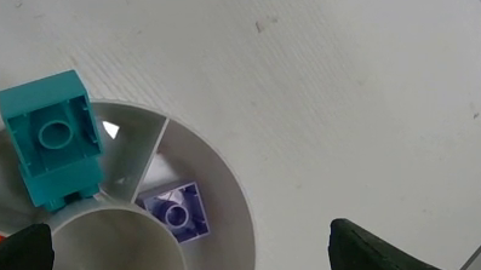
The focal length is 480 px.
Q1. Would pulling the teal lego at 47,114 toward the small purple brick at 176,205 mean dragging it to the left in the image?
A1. no

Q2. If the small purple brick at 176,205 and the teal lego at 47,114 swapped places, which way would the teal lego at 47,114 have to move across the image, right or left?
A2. right

